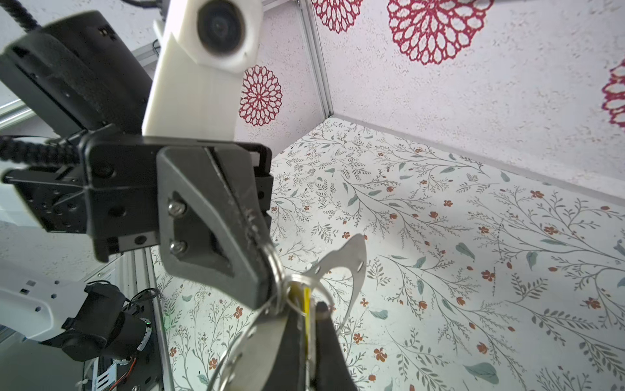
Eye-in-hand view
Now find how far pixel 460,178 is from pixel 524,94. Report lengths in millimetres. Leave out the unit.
174

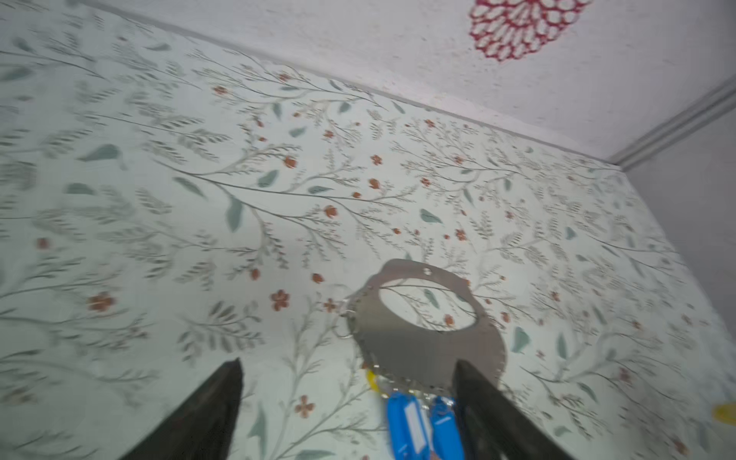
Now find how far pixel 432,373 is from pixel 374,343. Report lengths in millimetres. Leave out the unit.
61

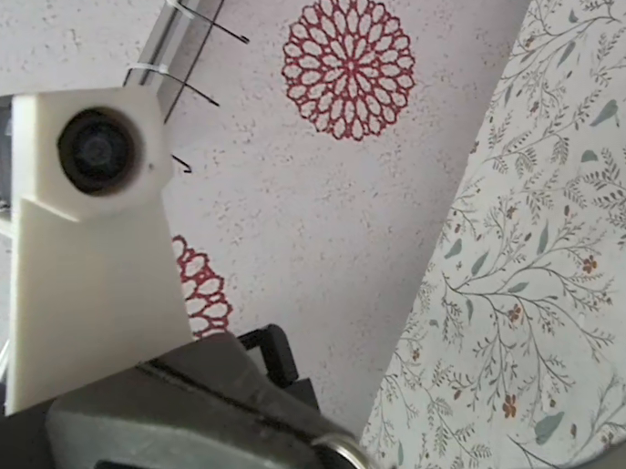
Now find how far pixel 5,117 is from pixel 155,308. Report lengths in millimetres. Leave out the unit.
62

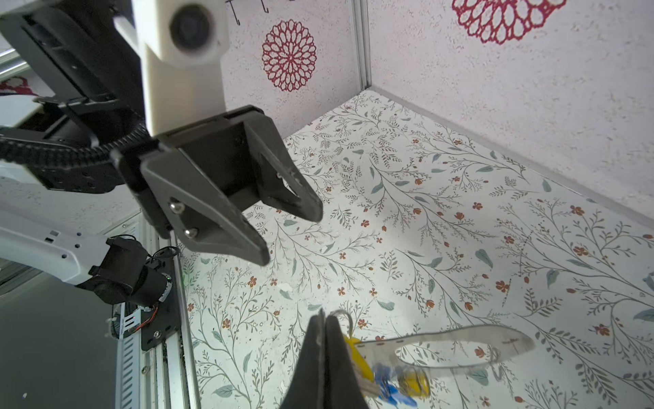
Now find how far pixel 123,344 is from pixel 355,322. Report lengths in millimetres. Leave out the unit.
440

